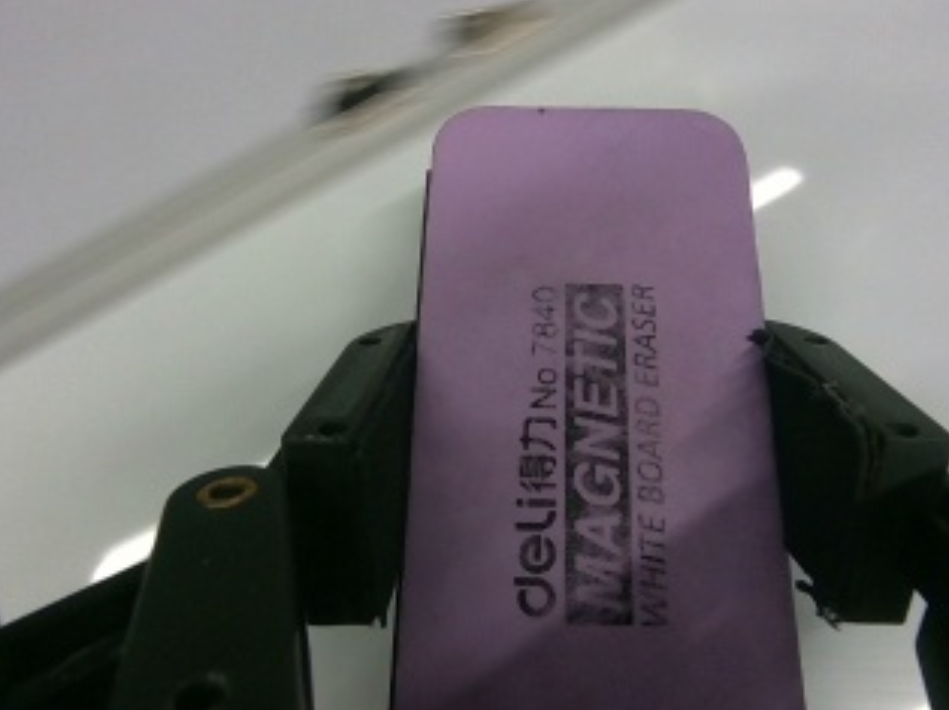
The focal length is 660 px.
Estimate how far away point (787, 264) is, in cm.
12.7
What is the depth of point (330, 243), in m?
0.137
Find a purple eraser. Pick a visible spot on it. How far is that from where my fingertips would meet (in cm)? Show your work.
Where the fingertips would meet: at (578, 394), depth ≈ 11.4 cm
Purple eraser: at (596, 575), depth ≈ 7.6 cm
Ahead = object depth − fingertip depth = 7.6 − 11.4 = -3.8 cm
Right of the fingertips ≈ -0.1 cm
Down from the fingertips ≈ 1.9 cm
Distance = √(ahead² + right² + down²) = √((-3.8)² + (-0.1)² + 1.9²) = 4.2 cm
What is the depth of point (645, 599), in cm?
7.6
